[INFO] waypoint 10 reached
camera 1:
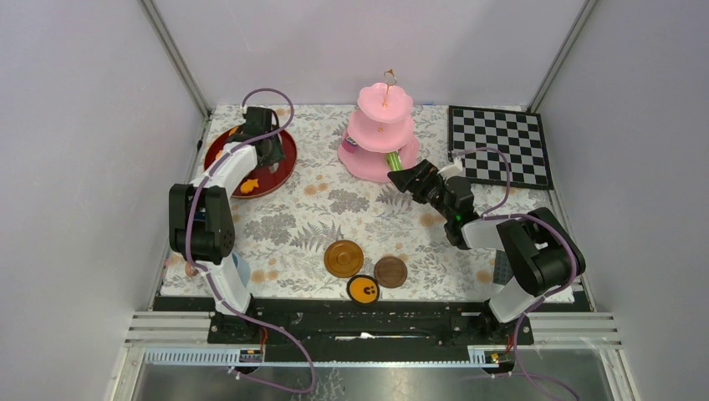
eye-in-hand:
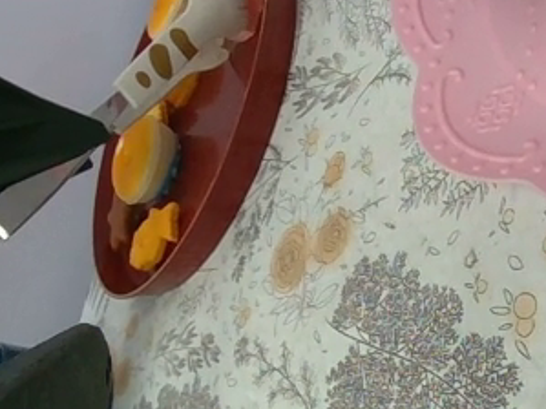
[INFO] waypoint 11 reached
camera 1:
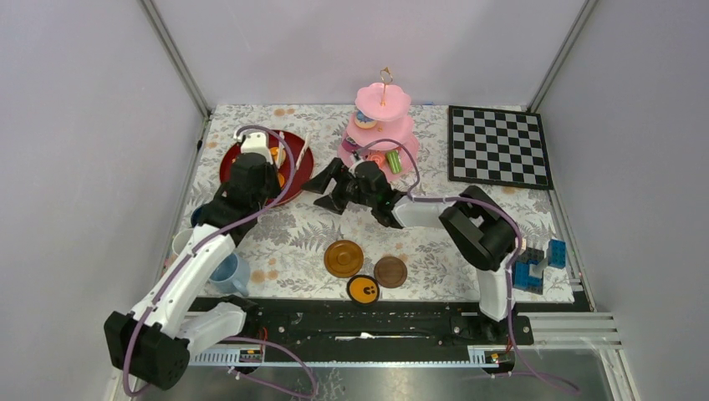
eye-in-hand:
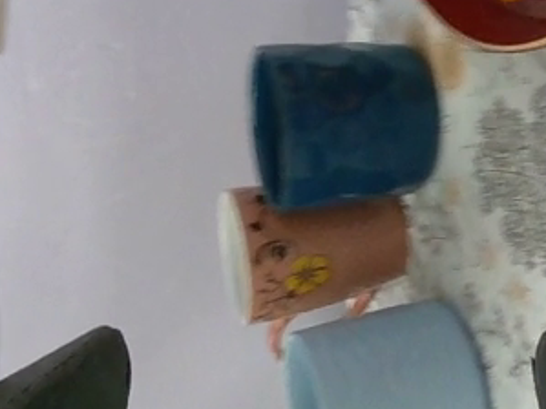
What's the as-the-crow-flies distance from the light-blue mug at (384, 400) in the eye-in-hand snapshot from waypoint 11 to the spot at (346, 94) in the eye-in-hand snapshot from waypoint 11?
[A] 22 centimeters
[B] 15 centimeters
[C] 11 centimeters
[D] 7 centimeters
[B] 15 centimeters
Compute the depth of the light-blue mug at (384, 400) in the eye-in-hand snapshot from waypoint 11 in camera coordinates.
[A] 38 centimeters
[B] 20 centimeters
[A] 38 centimeters
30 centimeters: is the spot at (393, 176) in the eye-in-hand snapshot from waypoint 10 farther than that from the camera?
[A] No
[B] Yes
[B] Yes
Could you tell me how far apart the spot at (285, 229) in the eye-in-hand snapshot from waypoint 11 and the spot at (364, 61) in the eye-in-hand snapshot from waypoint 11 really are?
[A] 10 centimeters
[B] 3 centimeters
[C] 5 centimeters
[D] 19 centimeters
[A] 10 centimeters
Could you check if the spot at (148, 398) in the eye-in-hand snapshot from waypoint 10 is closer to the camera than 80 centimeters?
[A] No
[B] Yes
[B] Yes
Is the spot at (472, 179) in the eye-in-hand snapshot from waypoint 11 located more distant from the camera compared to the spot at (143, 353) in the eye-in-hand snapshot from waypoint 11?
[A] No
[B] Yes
[A] No
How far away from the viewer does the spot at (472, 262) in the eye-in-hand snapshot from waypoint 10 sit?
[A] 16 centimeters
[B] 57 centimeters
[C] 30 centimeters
[C] 30 centimeters
